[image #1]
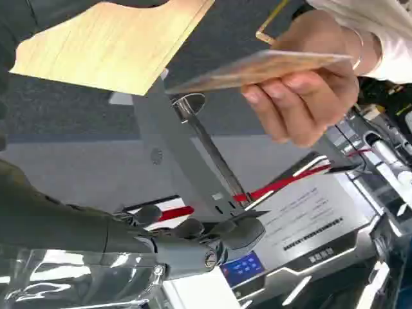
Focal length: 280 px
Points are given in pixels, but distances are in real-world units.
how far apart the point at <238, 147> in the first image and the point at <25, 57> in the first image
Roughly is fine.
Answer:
As the crow flies, the point at <238, 147> in the first image to the point at <25, 57> in the first image is 11 feet.
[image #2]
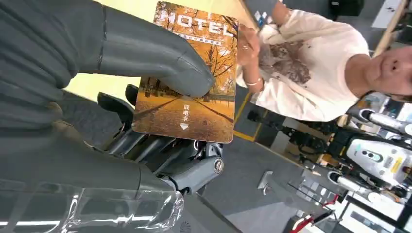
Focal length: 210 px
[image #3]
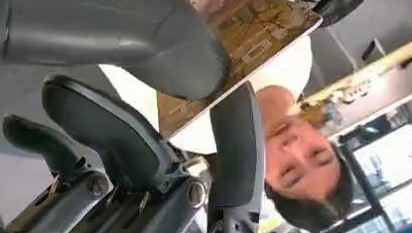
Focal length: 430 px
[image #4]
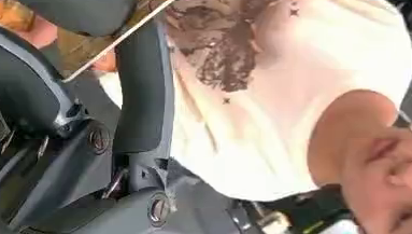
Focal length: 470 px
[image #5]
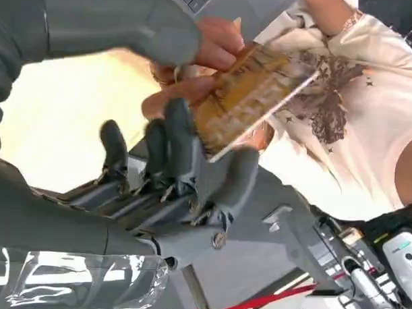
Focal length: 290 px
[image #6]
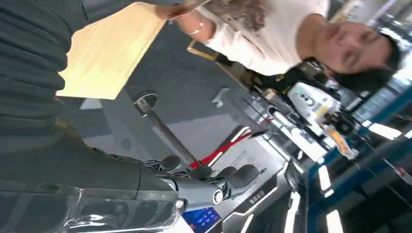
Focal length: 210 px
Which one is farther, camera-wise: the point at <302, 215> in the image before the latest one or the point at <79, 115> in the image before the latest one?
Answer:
Between the point at <302, 215> in the image before the latest one and the point at <79, 115> in the image before the latest one, the more distant from the lens is the point at <302, 215> in the image before the latest one.
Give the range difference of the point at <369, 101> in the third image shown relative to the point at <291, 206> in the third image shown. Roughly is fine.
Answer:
Compared with the point at <291, 206> in the third image shown, the point at <369, 101> in the third image shown is farther from the lens by 7 feet.
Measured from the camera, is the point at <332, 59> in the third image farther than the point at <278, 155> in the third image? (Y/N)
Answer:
Y.
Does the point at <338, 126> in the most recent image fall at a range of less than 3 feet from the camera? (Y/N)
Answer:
N.
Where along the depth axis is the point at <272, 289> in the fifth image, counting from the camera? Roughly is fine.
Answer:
Relative to the camera, the point at <272, 289> in the fifth image sits at a depth of 20 feet.
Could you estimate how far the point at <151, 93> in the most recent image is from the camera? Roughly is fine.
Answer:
The z-distance from the camera to the point at <151, 93> in the most recent image is 7 feet.
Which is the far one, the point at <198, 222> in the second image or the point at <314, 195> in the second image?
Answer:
From the camera's viewpoint, the farther of the point at <198, 222> in the second image and the point at <314, 195> in the second image is the point at <314, 195> in the second image.
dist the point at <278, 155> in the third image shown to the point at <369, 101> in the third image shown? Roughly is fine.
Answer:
As the crow flies, the point at <278, 155> in the third image shown to the point at <369, 101> in the third image shown is 8 feet.
